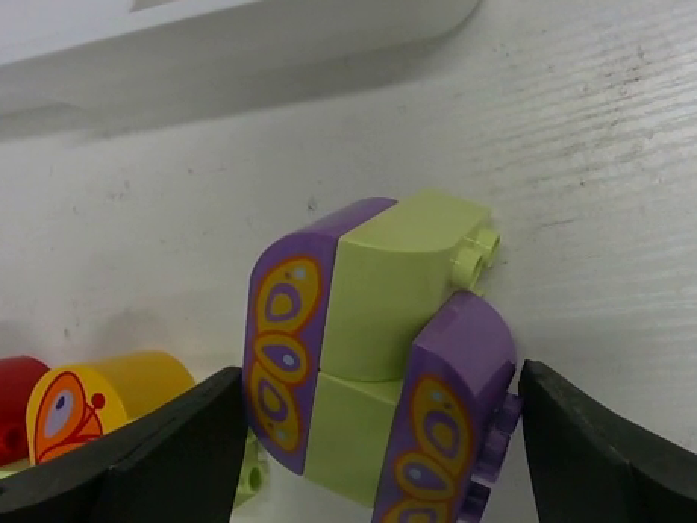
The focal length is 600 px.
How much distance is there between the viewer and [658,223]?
0.143 m

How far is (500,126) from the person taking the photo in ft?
0.518

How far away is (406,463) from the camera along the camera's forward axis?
0.405ft

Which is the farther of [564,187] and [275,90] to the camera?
[275,90]

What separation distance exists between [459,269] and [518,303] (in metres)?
0.035

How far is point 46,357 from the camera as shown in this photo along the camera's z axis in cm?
22.1

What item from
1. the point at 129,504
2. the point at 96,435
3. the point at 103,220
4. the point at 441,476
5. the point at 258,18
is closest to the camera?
the point at 129,504

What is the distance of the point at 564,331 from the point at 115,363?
5.09 inches

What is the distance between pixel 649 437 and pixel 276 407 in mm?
79

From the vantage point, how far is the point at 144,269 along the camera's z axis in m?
0.203

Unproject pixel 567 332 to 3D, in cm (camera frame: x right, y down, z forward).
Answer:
(5.7, 1.9, 15.1)

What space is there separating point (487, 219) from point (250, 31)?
7.5cm

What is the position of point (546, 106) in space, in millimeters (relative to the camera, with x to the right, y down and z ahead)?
(51, -40, 153)

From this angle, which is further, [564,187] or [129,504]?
[564,187]

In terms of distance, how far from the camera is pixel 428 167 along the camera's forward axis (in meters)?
0.166

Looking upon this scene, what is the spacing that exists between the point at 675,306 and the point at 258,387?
10.3 centimetres

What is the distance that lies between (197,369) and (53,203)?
0.260 feet

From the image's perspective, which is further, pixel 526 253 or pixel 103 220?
pixel 103 220

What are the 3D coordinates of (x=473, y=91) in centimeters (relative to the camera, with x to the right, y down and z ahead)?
(3.4, -4.5, 16.1)

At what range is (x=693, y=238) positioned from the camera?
5.50 inches

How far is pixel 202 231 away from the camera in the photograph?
0.194 metres

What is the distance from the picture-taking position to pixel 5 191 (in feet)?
0.744

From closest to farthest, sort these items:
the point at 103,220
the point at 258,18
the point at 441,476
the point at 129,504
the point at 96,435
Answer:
the point at 129,504 → the point at 441,476 → the point at 258,18 → the point at 96,435 → the point at 103,220
